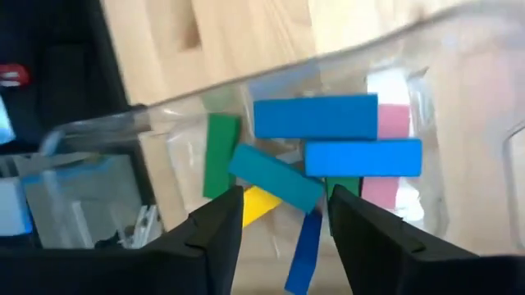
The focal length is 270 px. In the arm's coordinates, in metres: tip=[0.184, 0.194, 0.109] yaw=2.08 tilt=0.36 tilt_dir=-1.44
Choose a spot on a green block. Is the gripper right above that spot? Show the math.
Green block: at (223, 123)
Spot straight below the gripper: (319, 149)
Gap right in the image ≈ -0.082 m
Gap up in the image ≈ 0.014 m
Image right, in the arm's axes = (cos(yaw), sin(yaw)) = (cos(2.08), sin(2.08)) = (-0.487, 0.873)
Image up, in the arm's axes = (-sin(yaw), cos(yaw)) = (-0.873, -0.487)
Move = gap right * image right + gap up * image up = -0.082 * (-0.487, 0.873) + 0.014 * (-0.873, -0.487) = (0.028, -0.078) m
New position = tip + move = (0.184, 0.194) + (0.028, -0.078) = (0.212, 0.116) m
Length of the move = sqrt(0.028^2 + (-0.078)^2) = 0.083 m
Lined up (within 0.02 m)? 0.083 >= 0.02, so no
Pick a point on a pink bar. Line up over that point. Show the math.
Pink bar: at (380, 187)
Spot straight below the gripper: (319, 149)
Gap right in the image ≈ 0.045 m
Gap up in the image ≈ -0.028 m
Image right, in the arm's axes = (cos(yaw), sin(yaw)) = (cos(2.08), sin(2.08)) = (-0.487, 0.873)
Image up, in the arm's axes = (-sin(yaw), cos(yaw)) = (-0.873, -0.487)
Move = gap right * image right + gap up * image up = 0.045 * (-0.487, 0.873) + (-0.028) * (-0.873, -0.487) = (0.003, 0.053) m
New position = tip + move = (0.184, 0.194) + (0.003, 0.053) = (0.187, 0.247) m
Length of the move = sqrt(0.003^2 + 0.053^2) = 0.053 m
Already lined up (within 0.02 m)? 0.053 >= 0.02, so no
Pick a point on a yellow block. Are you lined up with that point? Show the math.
Yellow block: at (261, 201)
Spot straight below the gripper: (319, 149)
Gap right in the image ≈ -0.046 m
Gap up in the image ≈ -0.050 m
Image right, in the arm's axes = (cos(yaw), sin(yaw)) = (cos(2.08), sin(2.08)) = (-0.487, 0.873)
Image up, in the arm's axes = (-sin(yaw), cos(yaw)) = (-0.873, -0.487)
Move = gap right * image right + gap up * image up = -0.046 * (-0.487, 0.873) + (-0.050) * (-0.873, -0.487) = (0.066, -0.016) m
New position = tip + move = (0.184, 0.194) + (0.066, -0.016) = (0.250, 0.178) m
Length of the move = sqrt(0.066^2 + (-0.016)^2) = 0.068 m
Lined up (within 0.02 m)? 0.068 >= 0.02, so no
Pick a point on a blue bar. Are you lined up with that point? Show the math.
Blue bar: at (383, 158)
Spot straight below the gripper: (319, 149)
Gap right in the image ≈ 0.043 m
Gap up in the image ≈ -0.003 m
Image right, in the arm's axes = (cos(yaw), sin(yaw)) = (cos(2.08), sin(2.08)) = (-0.487, 0.873)
Image up, in the arm's axes = (-sin(yaw), cos(yaw)) = (-0.873, -0.487)
Move = gap right * image right + gap up * image up = 0.043 * (-0.487, 0.873) + (-0.003) * (-0.873, -0.487) = (-0.018, 0.039) m
New position = tip + move = (0.184, 0.194) + (-0.018, 0.039) = (0.166, 0.233) m
Length of the move = sqrt((-0.018)^2 + 0.039^2) = 0.043 m
Lined up (within 0.02 m)? 0.043 >= 0.02, so no
